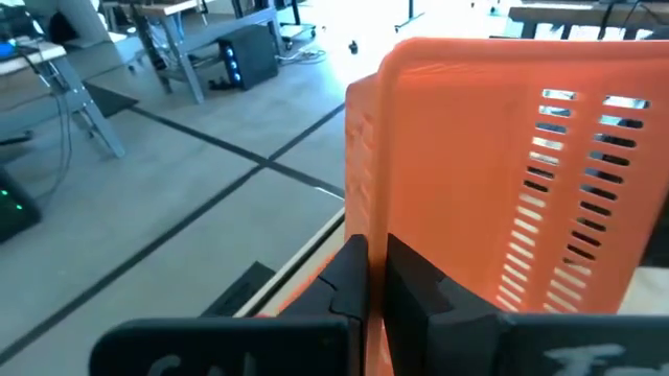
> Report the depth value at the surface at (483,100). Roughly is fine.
Approx. 16 cm
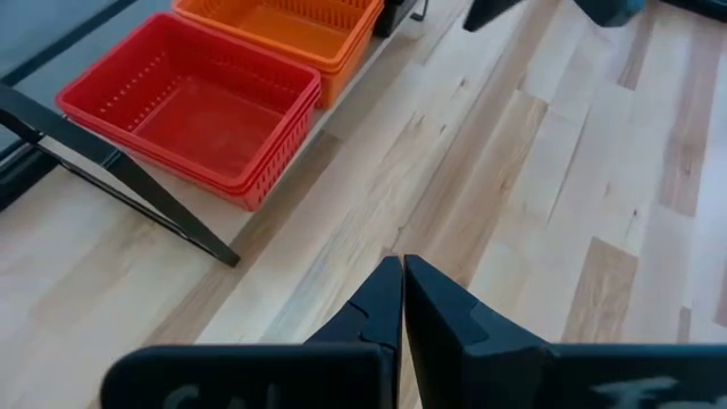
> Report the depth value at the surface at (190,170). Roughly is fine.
Approx. 24 cm
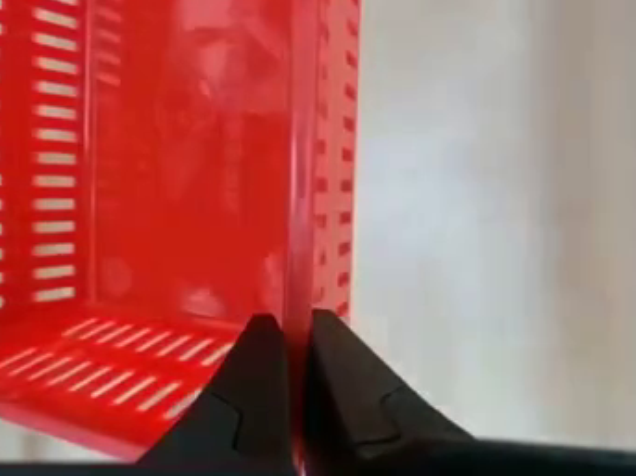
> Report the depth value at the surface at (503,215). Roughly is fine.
Approx. 27 cm
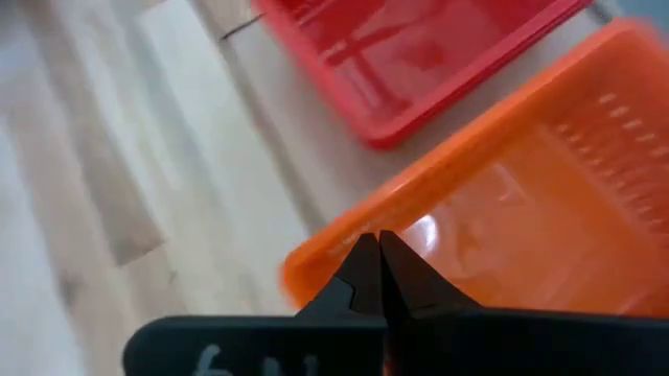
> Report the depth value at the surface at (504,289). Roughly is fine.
Approx. 20 cm
